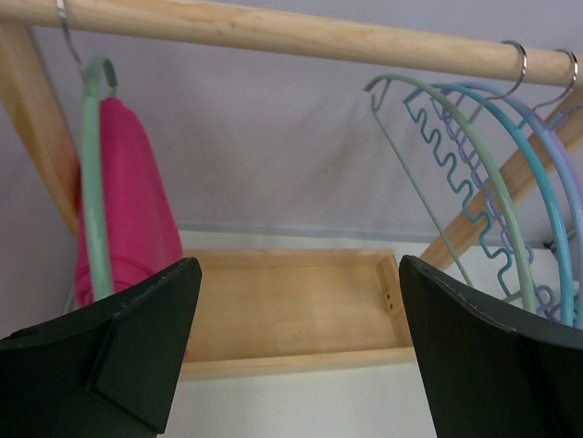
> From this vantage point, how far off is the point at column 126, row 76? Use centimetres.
~54.7 cm
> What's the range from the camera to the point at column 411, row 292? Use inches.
~5.3 in
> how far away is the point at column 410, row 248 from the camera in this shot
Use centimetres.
~91.4 cm
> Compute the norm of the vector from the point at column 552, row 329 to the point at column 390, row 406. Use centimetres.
~67.1 cm
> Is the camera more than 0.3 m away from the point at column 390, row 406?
yes
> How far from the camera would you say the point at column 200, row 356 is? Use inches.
~25.5 in
